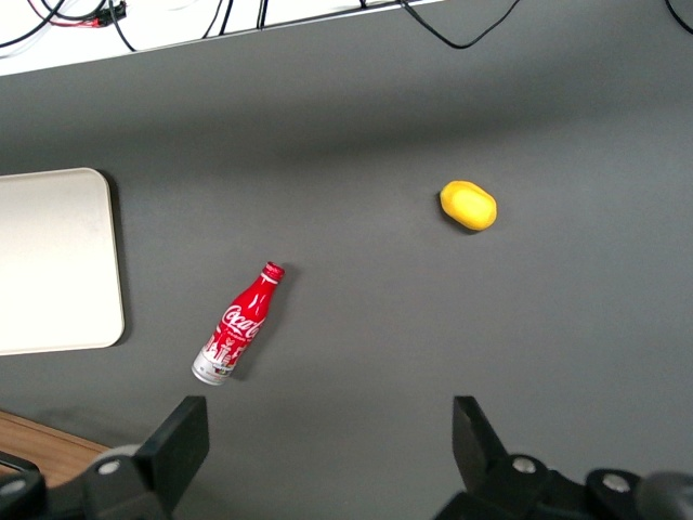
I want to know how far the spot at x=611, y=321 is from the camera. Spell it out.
sixty centimetres
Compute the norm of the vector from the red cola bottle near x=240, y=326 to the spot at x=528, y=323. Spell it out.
forty-one centimetres
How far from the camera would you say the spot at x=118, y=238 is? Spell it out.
sixty-three centimetres
